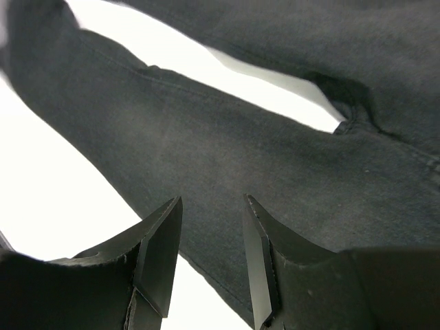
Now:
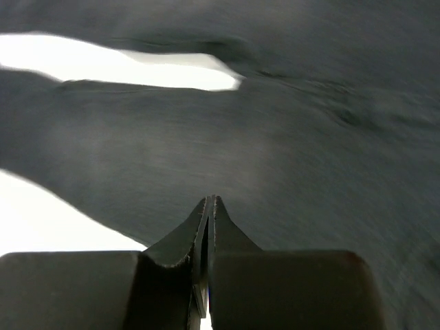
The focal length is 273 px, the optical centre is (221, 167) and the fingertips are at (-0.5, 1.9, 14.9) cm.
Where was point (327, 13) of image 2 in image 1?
out of view
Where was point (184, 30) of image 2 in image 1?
[296, 52]
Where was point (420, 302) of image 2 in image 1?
out of view
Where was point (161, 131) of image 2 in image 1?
[240, 152]
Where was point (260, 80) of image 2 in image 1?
[373, 134]
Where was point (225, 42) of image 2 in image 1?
[342, 81]
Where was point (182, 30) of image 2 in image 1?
[293, 51]
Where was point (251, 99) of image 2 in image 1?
[356, 151]
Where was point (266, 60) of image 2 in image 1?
[385, 114]
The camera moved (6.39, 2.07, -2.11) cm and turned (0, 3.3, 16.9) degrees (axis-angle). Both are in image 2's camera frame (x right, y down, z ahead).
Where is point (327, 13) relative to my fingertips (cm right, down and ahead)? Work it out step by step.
Match in image 1: out of view, so can't triangulate
Estimated depth ≈ 23.8 cm
Right of the camera ≈ 9.4 cm
Down from the camera ≈ -13.6 cm
Offset = (right, down, depth) − fingertips = (9.4, -13.6, 23.8) − (-0.5, 1.9, 14.9) = (9.9, -15.5, 8.9) cm
Between the fingers? no
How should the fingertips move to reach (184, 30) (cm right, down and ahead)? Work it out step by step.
Match in image 1: (296, 52)
Lens distortion: small
Corrected for the turn = (296, 52) rotated by (0, -3.3, -16.9) degrees = (244, 39)
Shift in x = 244 − 184 = 60 px
Pixels from centre = 244 − 221 = 23 px
Depth = (focal length × move right − pixels from centre × move ahead) ÷ shift = (273 × 6.39 − 23 × (-2.11)) ÷ 60 = (1744.47 − (-48.53)) ÷ 60 = 1793 ÷ 60 = 29.9 cm
Right of the camera ≈ -4.1 cm
Down from the camera ≈ -15.2 cm
Offset = (right, down, depth) − fingertips = (-4.1, -15.2, 29.9) − (-0.5, 1.9, 14.9) = (-3.6, -17.1, 15.0) cm
Between the fingers? no
